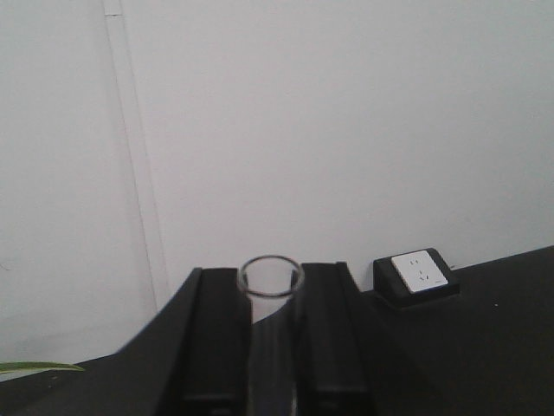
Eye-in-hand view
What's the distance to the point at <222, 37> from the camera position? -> 717 millimeters
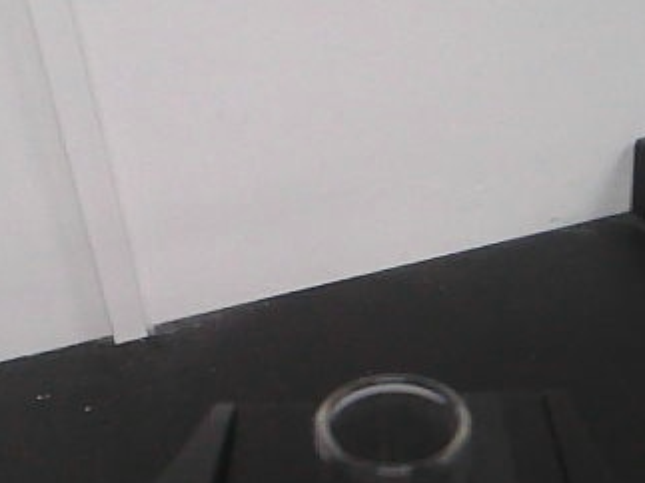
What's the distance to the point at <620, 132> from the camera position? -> 812 millimeters
